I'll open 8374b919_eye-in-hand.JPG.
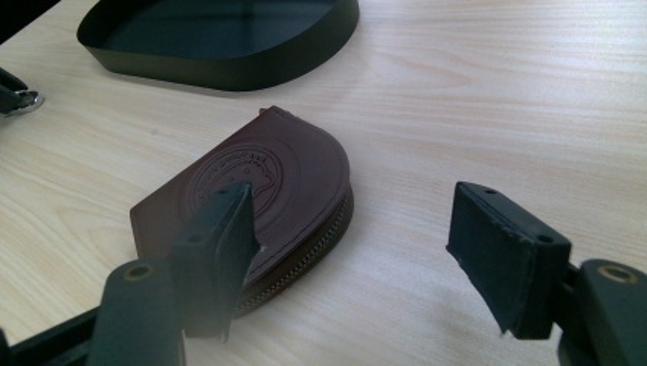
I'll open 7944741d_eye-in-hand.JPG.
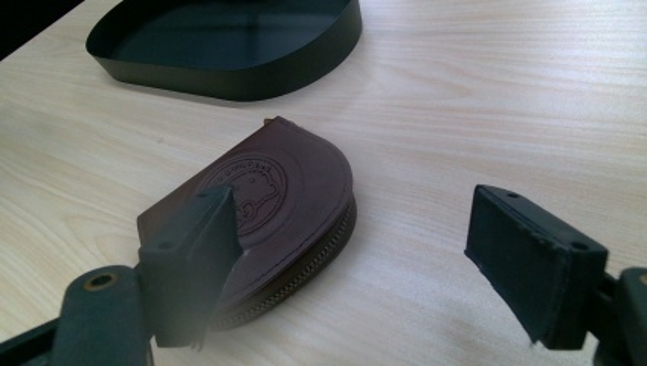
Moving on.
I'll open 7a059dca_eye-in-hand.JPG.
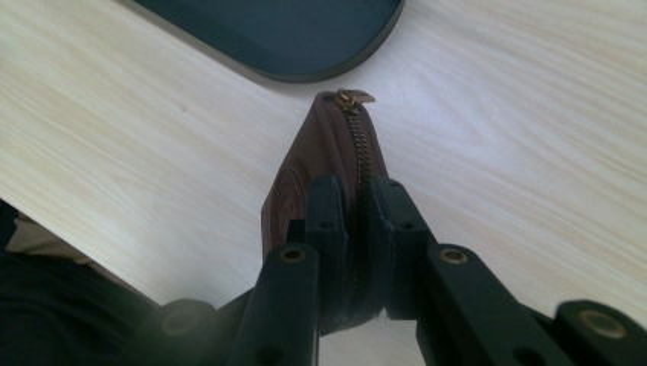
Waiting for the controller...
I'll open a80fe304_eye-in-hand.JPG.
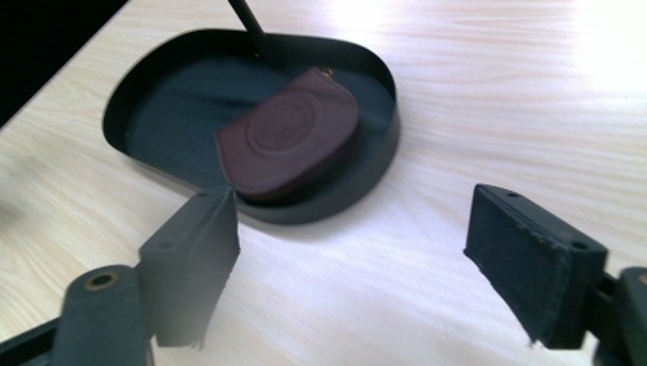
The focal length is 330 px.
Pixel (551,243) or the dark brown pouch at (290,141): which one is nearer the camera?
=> pixel (551,243)
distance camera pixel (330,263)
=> 20.9 cm
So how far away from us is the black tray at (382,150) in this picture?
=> 20.9 cm
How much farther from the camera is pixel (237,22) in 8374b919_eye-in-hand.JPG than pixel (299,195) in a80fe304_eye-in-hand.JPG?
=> 8.0 cm
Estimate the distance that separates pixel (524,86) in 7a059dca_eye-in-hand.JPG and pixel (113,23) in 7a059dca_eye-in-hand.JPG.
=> 30.8 cm
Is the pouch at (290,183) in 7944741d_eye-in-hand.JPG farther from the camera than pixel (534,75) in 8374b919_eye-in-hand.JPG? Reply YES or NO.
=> NO
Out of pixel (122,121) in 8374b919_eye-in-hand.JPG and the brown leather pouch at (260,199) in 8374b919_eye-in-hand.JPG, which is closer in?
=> the brown leather pouch at (260,199) in 8374b919_eye-in-hand.JPG
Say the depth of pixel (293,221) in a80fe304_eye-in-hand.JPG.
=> 22.5 cm
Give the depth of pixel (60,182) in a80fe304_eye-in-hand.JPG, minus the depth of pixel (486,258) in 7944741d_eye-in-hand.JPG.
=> 25.2 cm
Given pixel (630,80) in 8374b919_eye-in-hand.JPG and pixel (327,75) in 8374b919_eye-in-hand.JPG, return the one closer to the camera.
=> pixel (630,80) in 8374b919_eye-in-hand.JPG
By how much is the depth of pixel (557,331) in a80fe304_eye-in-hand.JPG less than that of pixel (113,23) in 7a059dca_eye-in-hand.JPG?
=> 18.9 cm
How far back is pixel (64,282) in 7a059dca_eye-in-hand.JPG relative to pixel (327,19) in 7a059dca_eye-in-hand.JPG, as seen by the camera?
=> 9.8 cm
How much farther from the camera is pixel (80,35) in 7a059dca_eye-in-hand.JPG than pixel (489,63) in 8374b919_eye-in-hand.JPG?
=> 6.0 cm
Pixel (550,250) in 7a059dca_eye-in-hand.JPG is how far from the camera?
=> 23.1 cm
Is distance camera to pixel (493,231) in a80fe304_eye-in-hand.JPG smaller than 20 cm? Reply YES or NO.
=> YES
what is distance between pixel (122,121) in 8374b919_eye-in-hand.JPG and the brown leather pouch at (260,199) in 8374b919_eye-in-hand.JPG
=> 18.6 cm
